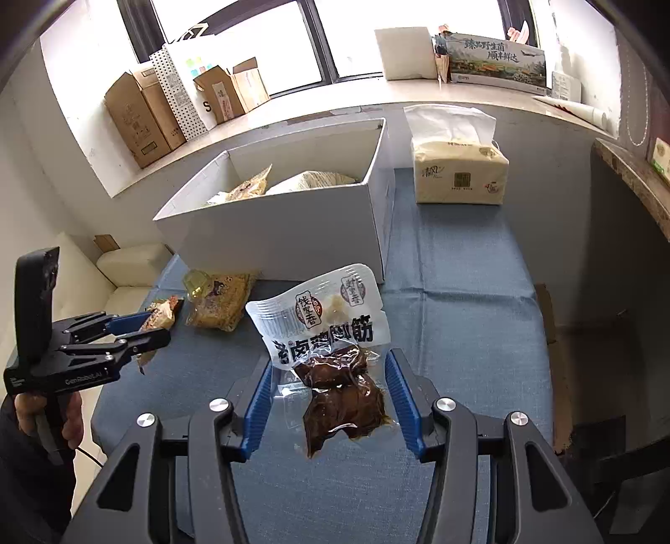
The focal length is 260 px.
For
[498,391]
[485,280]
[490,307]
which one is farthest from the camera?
[485,280]

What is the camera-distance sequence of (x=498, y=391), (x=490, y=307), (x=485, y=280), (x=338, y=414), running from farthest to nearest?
(x=485, y=280), (x=490, y=307), (x=498, y=391), (x=338, y=414)

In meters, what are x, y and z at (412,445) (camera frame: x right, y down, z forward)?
(0.026, 0.049, 0.068)

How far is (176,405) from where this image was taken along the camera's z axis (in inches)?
9.27

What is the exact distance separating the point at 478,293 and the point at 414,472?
0.179 m

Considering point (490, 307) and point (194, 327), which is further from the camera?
point (194, 327)

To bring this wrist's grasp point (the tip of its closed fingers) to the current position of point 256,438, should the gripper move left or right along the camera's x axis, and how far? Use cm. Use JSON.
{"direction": "left", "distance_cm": 2.5}

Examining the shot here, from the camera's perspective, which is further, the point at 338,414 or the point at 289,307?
the point at 289,307

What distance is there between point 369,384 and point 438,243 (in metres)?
0.233

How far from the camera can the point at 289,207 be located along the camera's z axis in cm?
21.7

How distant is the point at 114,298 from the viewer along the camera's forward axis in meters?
0.916

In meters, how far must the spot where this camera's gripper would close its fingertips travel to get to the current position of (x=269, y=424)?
0.127

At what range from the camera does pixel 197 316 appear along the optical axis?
292 millimetres

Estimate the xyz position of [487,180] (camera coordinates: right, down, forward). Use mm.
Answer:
(212, -148, 277)

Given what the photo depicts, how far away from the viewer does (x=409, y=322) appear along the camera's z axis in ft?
0.773

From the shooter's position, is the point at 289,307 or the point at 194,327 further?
the point at 194,327

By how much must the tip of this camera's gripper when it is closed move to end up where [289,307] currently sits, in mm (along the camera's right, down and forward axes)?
(-23, -27, 6)

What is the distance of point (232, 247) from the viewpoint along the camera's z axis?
28.1cm

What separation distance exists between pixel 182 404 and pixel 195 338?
0.088 meters

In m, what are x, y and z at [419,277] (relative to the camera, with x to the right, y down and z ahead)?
(0.096, -0.014, 0.265)

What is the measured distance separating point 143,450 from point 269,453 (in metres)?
0.171

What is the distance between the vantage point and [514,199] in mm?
398

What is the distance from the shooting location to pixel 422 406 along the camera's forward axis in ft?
0.239

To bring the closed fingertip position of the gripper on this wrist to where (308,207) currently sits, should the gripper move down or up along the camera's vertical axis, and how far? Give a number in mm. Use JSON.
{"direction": "up", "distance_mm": 107}

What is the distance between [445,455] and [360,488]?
0.150 m

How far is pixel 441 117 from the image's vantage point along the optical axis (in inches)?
10.52

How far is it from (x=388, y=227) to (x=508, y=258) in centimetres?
15.3
